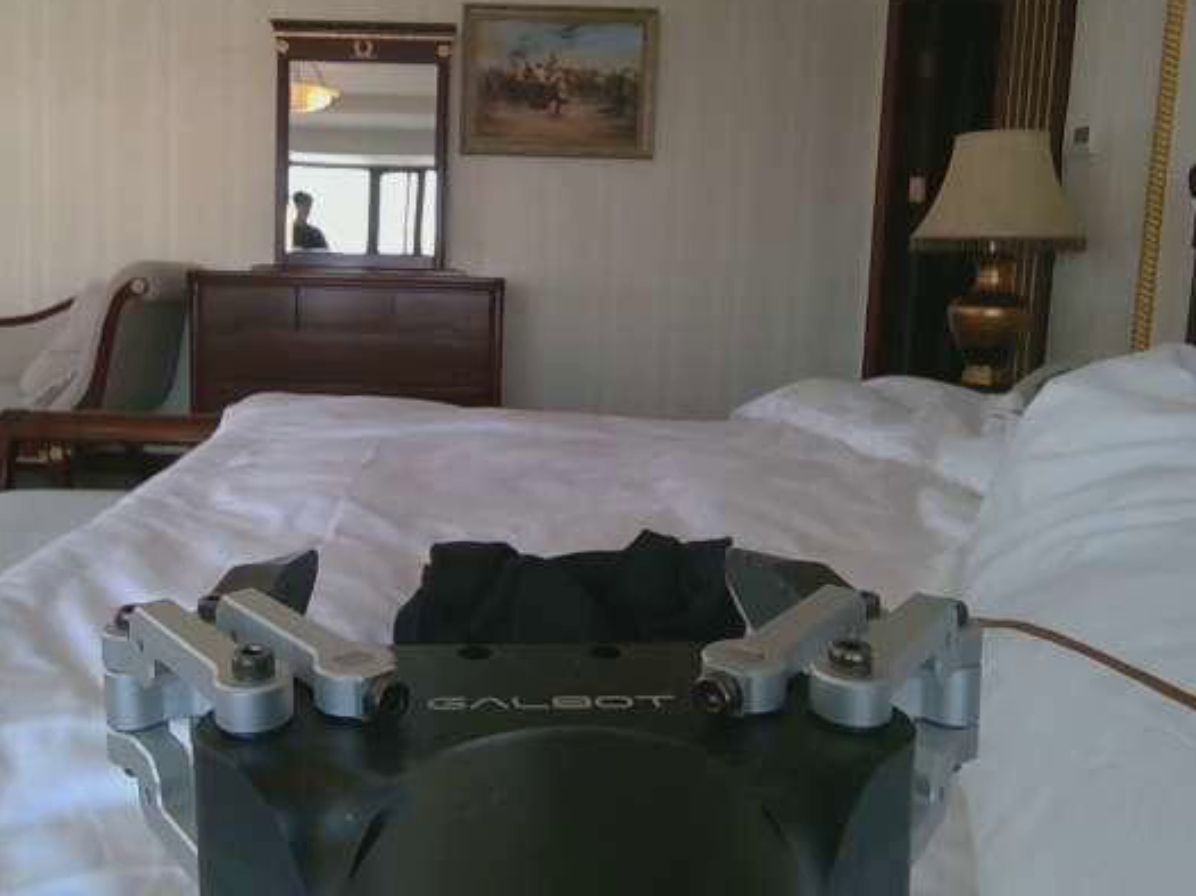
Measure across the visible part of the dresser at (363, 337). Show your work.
Actual span ~ 111.4 cm
Opposite edges: (192, 342), (501, 334)
Apparent span = sqrt((501 - 192)**2 + (342 - 334)**2) = 309 px
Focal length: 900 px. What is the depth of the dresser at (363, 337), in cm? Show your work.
Distance = focal length * actual span / apparent span = 900 * 111.4 / 309 = 324.5 cm
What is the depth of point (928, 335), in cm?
354.7
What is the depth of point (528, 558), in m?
0.623
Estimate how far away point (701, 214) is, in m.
3.678
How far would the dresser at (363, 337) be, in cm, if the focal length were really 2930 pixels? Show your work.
Distance = focal length * actual span / apparent span = 2930 * 111.4 / 309 = 1056.3 cm
